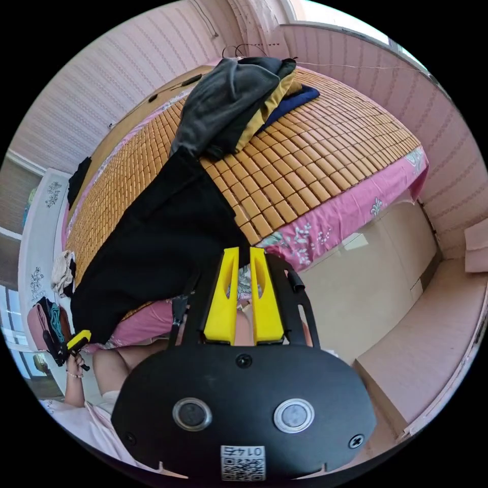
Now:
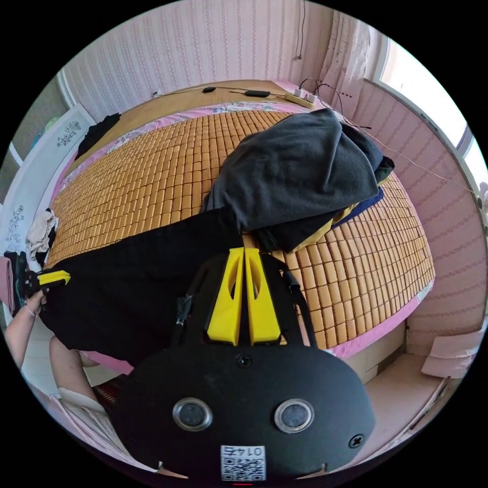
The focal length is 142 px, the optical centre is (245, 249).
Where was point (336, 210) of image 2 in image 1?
[251, 104]
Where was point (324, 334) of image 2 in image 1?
[298, 195]
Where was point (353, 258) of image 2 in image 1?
[299, 135]
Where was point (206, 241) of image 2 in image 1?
[174, 174]
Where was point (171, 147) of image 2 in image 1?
[139, 147]
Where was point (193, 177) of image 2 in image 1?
[160, 152]
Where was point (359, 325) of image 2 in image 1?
[339, 181]
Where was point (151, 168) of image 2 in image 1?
[130, 166]
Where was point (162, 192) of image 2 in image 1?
[142, 173]
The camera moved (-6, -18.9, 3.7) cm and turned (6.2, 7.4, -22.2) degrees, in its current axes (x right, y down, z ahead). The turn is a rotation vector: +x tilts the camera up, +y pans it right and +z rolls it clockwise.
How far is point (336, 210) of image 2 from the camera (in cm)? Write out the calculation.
In image 1: (251, 104)
Lens distortion: too large to triangulate
Estimated depth ≈ 20.9 cm
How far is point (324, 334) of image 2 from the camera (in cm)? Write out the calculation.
In image 1: (298, 195)
Lens distortion: too large to triangulate
Estimated depth ≈ 21.4 cm
